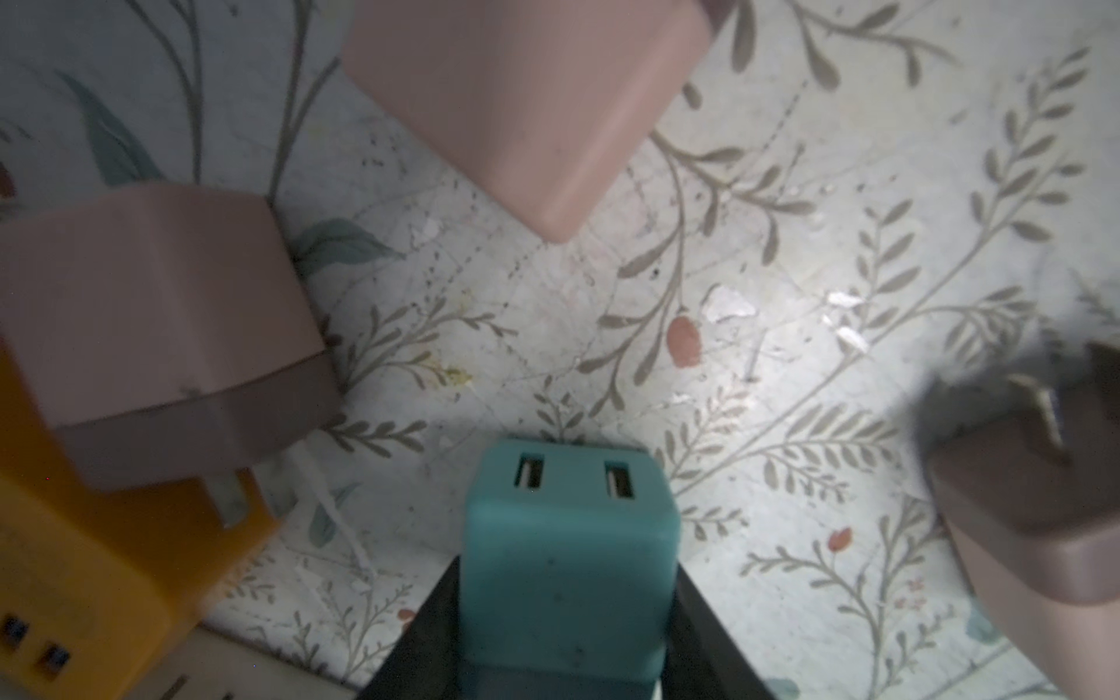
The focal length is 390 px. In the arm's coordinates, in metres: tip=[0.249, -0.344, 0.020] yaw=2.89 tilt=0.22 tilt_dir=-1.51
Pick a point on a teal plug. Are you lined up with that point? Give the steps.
Teal plug: pixel (566, 515)
Where the gripper would land: (559, 571)
Error right in the picture ≈ 0.002 m
Error up in the picture ≈ 0.027 m
Picture right, in the arm's axes = (cos(yaw), sin(yaw)) = (cos(2.89), sin(2.89)) = (-0.969, 0.249)
Picture up, in the arm's axes = (-sin(yaw), cos(yaw)) = (-0.249, -0.969)
Move = error right × picture right + error up × picture up = 0.002 × (-0.969, 0.249) + 0.027 × (-0.249, -0.969) = (-0.009, -0.026) m
Goal = tip + move = (0.249, -0.344) + (-0.009, -0.026) = (0.240, -0.370) m
Length of the move = √((-0.009)² + (-0.026)²) = 0.028 m
Lined up (within 0.02 m)? 0.028 ≥ 0.02, so no
